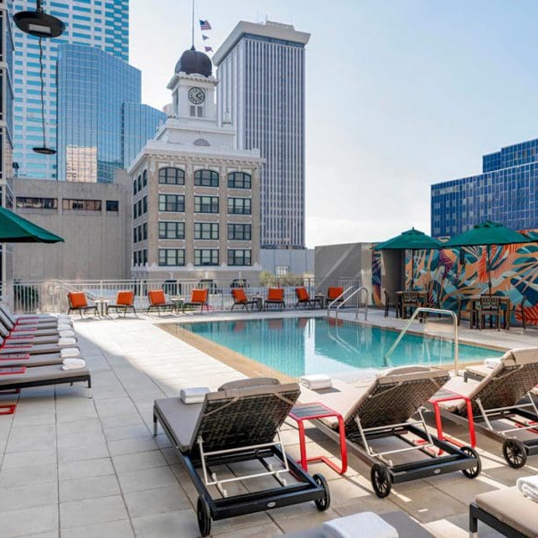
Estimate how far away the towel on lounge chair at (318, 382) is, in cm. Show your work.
Opposite edges: (300, 383), (332, 381)
True size ≈ 34.0 cm
Size in pixels = sqrt((332 - 300)^2 + (383 - 381)^2) = 32 px
Focal length ≈ 520 px
Distance = focal length * true size / size in pixels = 520 * 34.0 / 32 = 552.5 cm
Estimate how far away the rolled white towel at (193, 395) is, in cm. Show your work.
Opposite edges: (180, 394), (210, 391)
True size ≈ 30.2 cm
Size in pixels = sqrt((210 - 180)^2 + (394 - 391)^2) = 30 px
Distance = focal length * true size / size in pixels = 520 * 30.2 / 30 = 523.5 cm
